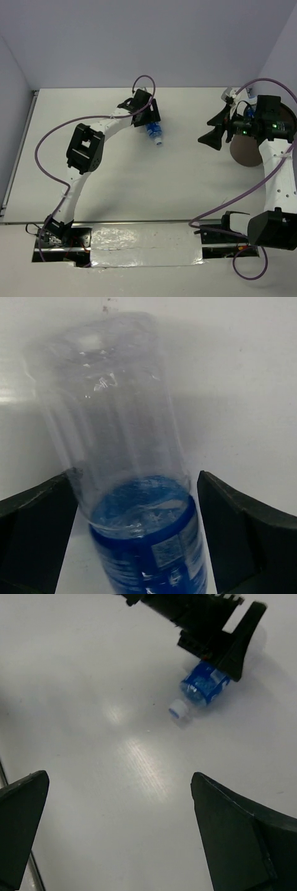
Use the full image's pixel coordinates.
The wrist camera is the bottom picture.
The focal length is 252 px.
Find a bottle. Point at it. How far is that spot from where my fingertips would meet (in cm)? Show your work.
Where the fingertips would meet: at (118, 777), depth ≈ 14.9 cm
Bottle: at (204, 683), depth ≈ 40.9 cm
Forward = object depth − fingertip depth = 40.9 − 14.9 = 26.0 cm
Right of the fingertips ≈ 13.1 cm
Down from the fingertips ≈ -12.0 cm
Straight-line distance = √(forward² + right² + down²) = √(26.0² + 13.1² + (-12.0)²) = 31.5 cm
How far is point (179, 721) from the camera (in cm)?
45.6
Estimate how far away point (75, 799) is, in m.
0.444
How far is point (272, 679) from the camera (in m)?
0.451
